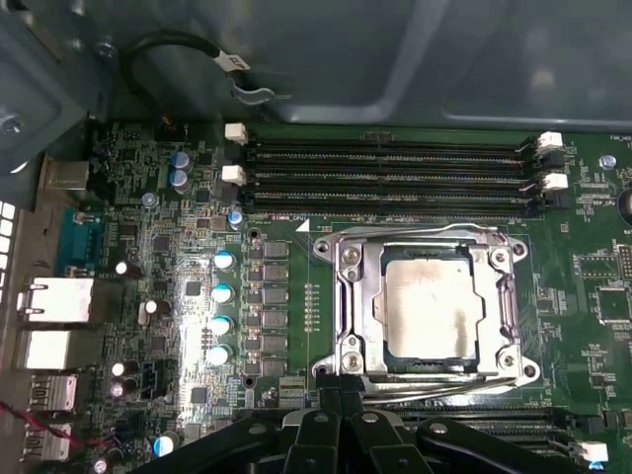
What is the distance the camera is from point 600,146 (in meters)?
0.204

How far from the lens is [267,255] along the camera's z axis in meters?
0.177

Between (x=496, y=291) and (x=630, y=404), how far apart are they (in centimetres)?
8.1

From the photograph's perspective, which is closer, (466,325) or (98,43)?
(98,43)

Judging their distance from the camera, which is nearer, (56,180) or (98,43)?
(98,43)

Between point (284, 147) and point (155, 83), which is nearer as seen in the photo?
point (155, 83)

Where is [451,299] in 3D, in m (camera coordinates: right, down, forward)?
(0.062, 0.026, 0.176)

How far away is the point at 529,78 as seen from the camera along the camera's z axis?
165 millimetres

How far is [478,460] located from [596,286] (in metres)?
0.138

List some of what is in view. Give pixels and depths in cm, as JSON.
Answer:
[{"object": "cpu", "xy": [434, 305], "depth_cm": 17.5}]

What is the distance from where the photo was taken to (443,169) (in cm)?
19.4

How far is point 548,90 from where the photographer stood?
17.3cm

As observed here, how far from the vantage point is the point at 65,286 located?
14.9cm

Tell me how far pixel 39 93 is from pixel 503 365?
8.09 inches

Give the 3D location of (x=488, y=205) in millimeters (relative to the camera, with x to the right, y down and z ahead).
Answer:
(85, -18, 190)

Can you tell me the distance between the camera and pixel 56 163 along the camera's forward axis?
6.42 inches

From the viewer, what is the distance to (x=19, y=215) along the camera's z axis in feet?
0.483

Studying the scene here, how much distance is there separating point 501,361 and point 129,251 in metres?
0.177
